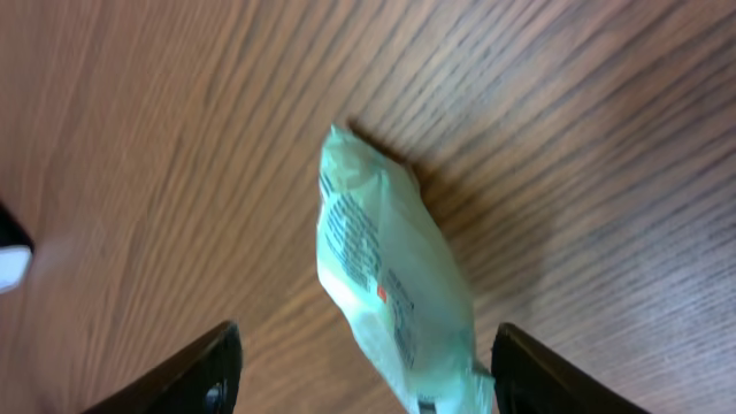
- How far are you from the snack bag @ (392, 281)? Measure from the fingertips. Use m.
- 0.042m
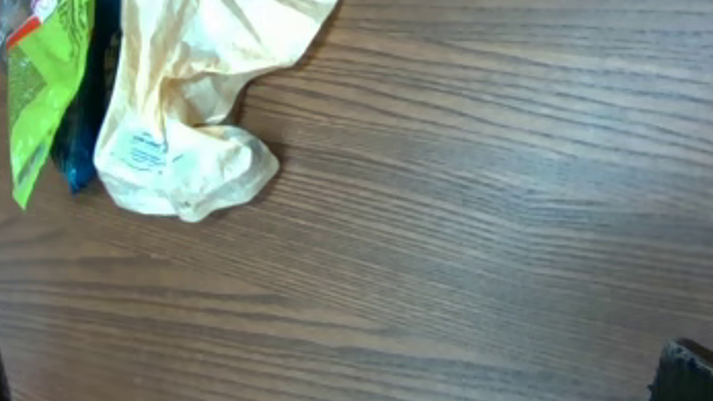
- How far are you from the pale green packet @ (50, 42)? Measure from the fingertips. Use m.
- 0.360m
